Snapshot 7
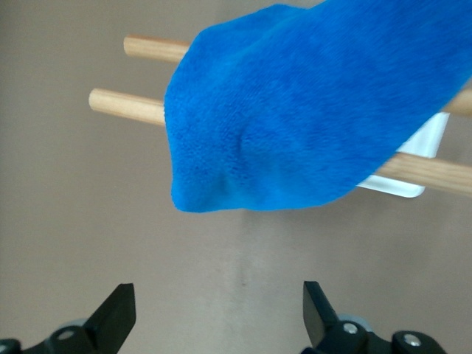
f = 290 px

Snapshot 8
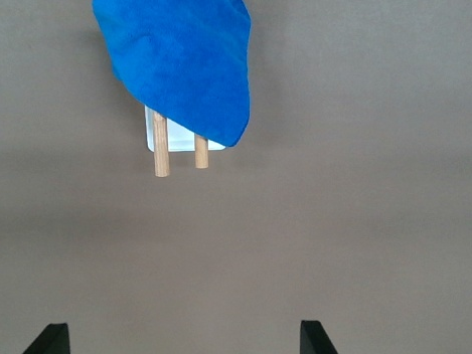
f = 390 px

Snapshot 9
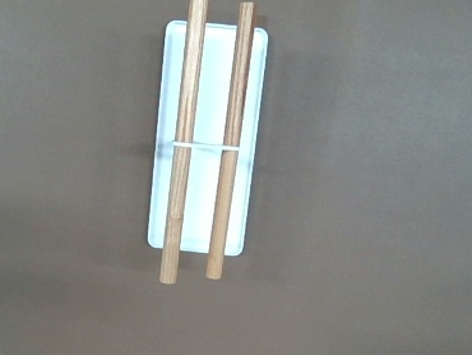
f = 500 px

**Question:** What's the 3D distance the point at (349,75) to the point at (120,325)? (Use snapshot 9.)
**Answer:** Looks like 37.2 centimeters.

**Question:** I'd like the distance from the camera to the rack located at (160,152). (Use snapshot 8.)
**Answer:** It's 39.4 centimeters away.

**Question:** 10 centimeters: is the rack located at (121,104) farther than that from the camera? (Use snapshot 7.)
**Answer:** Yes

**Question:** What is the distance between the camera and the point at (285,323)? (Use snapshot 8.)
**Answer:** Somewhere near 60.5 centimeters.

